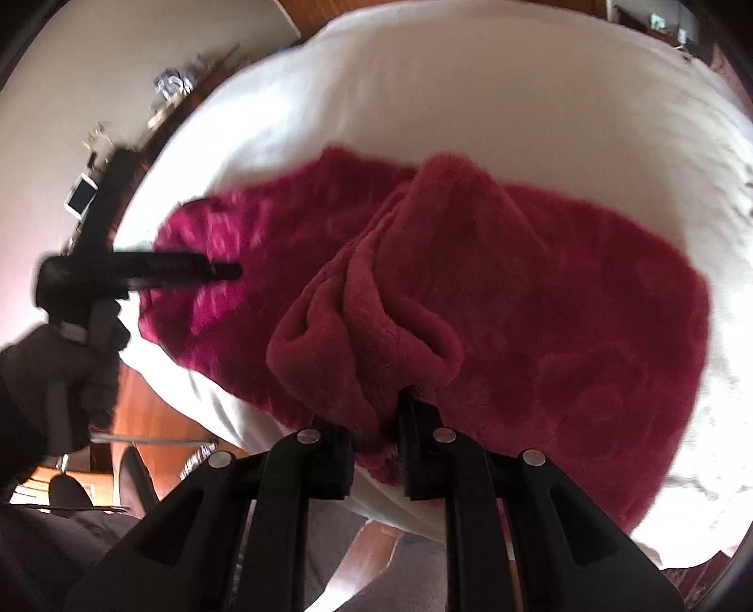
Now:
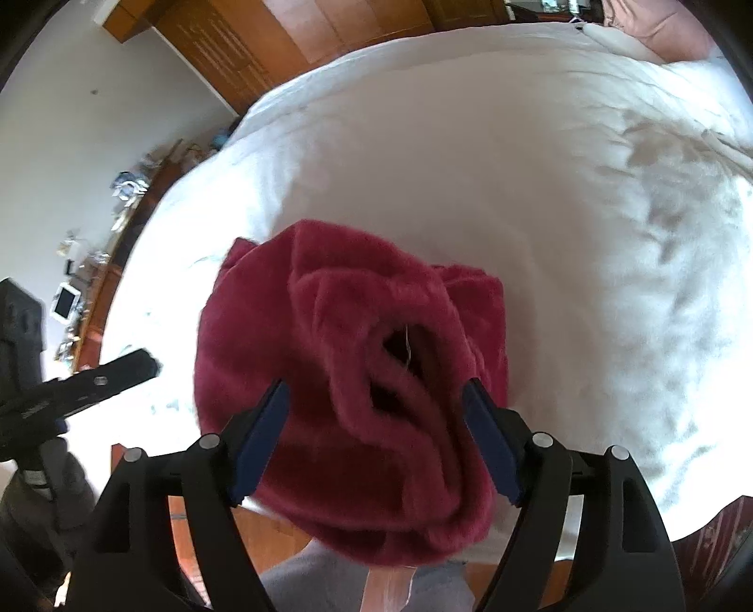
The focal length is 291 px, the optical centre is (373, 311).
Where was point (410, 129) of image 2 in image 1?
[549, 90]
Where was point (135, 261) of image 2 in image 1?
[170, 154]
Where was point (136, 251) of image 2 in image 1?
[173, 144]
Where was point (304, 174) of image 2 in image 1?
[417, 93]
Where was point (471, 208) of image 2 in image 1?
[614, 198]
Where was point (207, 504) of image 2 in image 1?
on the gripper
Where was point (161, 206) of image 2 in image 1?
[212, 101]
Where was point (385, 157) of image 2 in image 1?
[522, 107]
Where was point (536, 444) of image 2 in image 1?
on the gripper
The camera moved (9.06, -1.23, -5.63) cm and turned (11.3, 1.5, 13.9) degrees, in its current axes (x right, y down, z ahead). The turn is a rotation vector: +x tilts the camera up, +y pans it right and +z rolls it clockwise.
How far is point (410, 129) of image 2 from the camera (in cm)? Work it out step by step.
Match in image 1: (549, 90)
Lens distortion: too large to triangulate
Depth ≈ 33.6 cm
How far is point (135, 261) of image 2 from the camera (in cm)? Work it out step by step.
Match in image 1: (170, 154)
Lens distortion: too large to triangulate
Depth ≈ 67.3 cm
